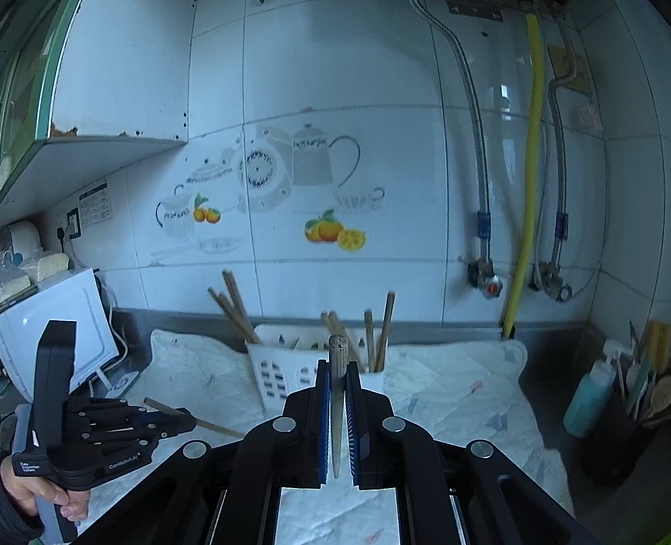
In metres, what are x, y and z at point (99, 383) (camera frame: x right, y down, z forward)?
(-0.556, 0.244, 0.464)

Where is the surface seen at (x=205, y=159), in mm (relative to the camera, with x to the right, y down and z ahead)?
(-240, -216, 468)

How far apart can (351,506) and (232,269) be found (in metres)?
0.44

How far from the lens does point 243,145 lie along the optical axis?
1.476ft

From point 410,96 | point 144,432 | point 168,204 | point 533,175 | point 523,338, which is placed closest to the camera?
point 144,432

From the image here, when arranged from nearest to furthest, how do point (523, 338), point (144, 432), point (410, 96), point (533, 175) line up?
point (144, 432) → point (533, 175) → point (410, 96) → point (523, 338)

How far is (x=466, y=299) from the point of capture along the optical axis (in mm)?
453

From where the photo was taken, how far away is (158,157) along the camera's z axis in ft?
1.58

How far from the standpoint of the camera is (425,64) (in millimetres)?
357

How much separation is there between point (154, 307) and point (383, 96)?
662 mm

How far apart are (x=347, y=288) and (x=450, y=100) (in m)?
0.36

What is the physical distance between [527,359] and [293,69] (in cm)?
65.5

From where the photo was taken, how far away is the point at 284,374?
1.243 feet

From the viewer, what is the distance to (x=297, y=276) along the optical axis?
0.50 meters

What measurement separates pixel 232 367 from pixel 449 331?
1.395 ft

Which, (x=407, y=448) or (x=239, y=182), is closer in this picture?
(x=407, y=448)

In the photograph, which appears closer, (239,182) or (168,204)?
(239,182)

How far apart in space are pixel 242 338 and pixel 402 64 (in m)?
0.57

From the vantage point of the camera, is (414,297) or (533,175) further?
(414,297)

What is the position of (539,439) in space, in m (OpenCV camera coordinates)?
(0.310, 0.241, 0.294)

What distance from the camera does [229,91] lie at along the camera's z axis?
42.3 cm

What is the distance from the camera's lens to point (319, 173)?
0.44 m

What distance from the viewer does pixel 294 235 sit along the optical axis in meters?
0.48
